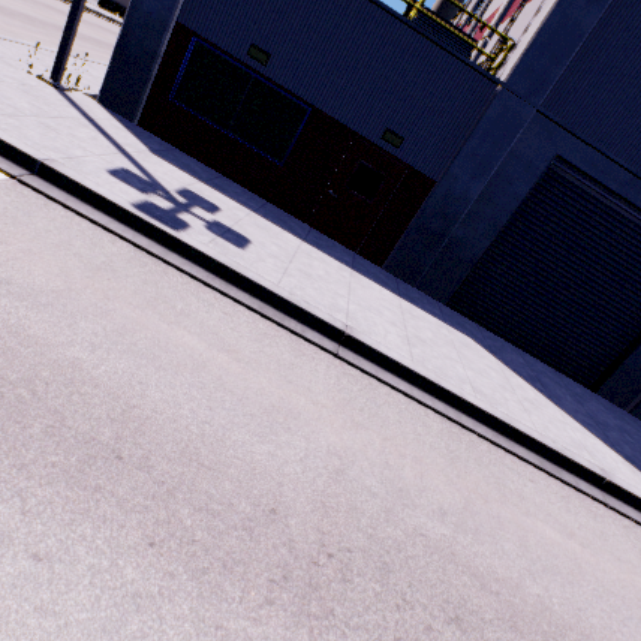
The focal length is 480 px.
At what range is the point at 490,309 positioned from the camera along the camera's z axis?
513 inches

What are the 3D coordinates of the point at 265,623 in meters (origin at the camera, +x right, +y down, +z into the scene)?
(-0.35, 1.96, 3.10)

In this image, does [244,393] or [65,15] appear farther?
[65,15]

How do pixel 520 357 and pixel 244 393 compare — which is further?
pixel 520 357

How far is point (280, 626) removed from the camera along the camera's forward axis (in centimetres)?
313

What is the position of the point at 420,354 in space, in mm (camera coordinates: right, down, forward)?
(1724, 582, 8274)

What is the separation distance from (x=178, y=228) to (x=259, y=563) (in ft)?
17.4

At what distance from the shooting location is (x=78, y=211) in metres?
6.56

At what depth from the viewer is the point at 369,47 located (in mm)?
10718

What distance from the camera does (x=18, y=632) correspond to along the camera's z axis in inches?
94.4

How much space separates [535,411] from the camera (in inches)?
353

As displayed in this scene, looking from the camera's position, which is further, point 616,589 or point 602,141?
point 602,141

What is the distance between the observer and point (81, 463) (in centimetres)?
339

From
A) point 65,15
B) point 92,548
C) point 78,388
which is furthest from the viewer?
point 65,15

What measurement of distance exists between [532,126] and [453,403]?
286 inches

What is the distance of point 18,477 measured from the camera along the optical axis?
3068 mm

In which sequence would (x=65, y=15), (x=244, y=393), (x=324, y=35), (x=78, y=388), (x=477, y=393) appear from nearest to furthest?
(x=78, y=388) < (x=244, y=393) < (x=477, y=393) < (x=324, y=35) < (x=65, y=15)

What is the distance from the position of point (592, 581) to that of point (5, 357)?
6.53 metres

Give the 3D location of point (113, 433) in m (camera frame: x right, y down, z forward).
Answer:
(-1.62, 0.88, 3.75)

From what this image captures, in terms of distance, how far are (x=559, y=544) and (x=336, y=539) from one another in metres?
3.48

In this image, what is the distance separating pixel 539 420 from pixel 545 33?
26.5 ft

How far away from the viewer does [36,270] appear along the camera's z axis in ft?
16.5

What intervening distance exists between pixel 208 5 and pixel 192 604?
11.8 metres
